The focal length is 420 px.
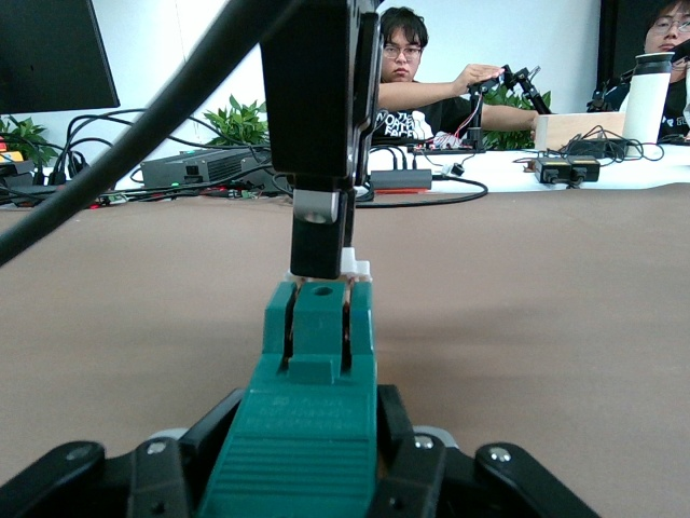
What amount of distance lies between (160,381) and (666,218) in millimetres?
490

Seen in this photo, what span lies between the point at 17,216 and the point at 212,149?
328 millimetres

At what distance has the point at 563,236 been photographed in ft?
1.274

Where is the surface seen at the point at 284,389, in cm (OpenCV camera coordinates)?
(-2.1, 4.1, 13.8)

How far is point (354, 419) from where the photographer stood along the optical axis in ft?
0.409

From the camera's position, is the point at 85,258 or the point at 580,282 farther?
the point at 85,258

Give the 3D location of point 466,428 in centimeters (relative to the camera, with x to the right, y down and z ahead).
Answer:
(4.7, 6.5, 16.4)

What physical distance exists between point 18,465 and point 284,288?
12.0 cm

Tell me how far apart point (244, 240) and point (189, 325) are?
17.9 cm

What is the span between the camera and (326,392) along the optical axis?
0.136 metres

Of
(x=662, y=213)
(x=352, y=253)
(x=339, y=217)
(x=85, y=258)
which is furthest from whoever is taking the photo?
(x=662, y=213)

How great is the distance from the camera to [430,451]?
0.112 meters

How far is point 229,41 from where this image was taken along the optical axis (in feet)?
0.244

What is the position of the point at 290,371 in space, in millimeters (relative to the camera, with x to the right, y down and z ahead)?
(-19, 37, 142)

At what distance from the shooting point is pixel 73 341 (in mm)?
245

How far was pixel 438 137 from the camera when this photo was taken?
171.9 cm

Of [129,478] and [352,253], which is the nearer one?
[129,478]

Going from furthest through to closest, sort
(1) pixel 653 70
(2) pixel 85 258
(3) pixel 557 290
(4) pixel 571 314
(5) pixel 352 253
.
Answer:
(1) pixel 653 70, (2) pixel 85 258, (3) pixel 557 290, (4) pixel 571 314, (5) pixel 352 253

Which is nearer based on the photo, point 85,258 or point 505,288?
point 505,288

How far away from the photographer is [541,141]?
3.847 feet

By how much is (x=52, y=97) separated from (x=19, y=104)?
6.5 centimetres

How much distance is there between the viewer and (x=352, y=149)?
0.144 m

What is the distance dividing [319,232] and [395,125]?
1.552 metres
